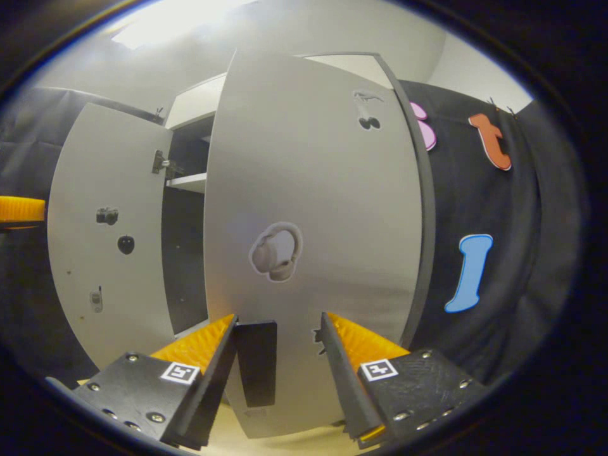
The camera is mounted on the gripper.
the point at column 164, row 218 camera range (millimetres): 384
the point at column 120, row 275 to the point at column 247, row 121 straight line (millimetres): 374
distance from camera to the point at column 439, row 170 (millimetres): 488
closer one (the point at column 417, row 107, the point at column 144, row 121): point at column 144, row 121
larger camera distance the point at column 247, row 121 or the point at column 177, row 99: point at column 177, row 99
camera depth of the point at column 120, row 275 (millimetres): 253
d(the point at column 177, row 99, the point at column 417, row 107) (millimetres): 743
